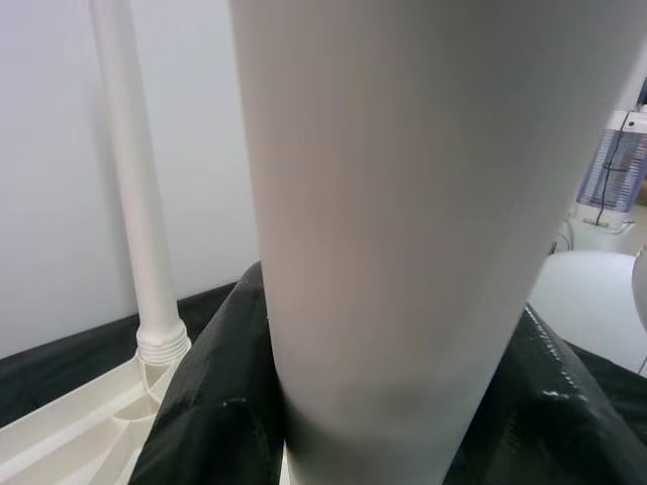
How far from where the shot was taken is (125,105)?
341mm

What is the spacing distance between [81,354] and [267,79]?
20.84 inches

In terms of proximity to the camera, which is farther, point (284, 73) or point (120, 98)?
point (120, 98)

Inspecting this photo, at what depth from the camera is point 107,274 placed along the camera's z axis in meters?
0.474

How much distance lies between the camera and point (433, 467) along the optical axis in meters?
0.064

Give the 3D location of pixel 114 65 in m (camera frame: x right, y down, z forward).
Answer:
(-0.170, -0.141, 0.329)

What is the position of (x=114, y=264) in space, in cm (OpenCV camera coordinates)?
(-24.6, 2.7, 47.6)

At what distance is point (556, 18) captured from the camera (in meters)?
0.040

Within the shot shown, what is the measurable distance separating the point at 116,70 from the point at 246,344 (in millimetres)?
348

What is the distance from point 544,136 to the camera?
1.78 inches

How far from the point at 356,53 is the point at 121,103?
357 millimetres

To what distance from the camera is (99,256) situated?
46.4cm

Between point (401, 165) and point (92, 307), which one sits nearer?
point (401, 165)

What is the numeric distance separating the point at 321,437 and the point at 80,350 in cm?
50.9

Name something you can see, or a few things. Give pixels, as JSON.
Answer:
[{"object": "thick white table leg", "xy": [384, 252]}]

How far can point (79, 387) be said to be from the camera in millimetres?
470

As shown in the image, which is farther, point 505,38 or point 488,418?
point 488,418

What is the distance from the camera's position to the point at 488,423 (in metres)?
0.061
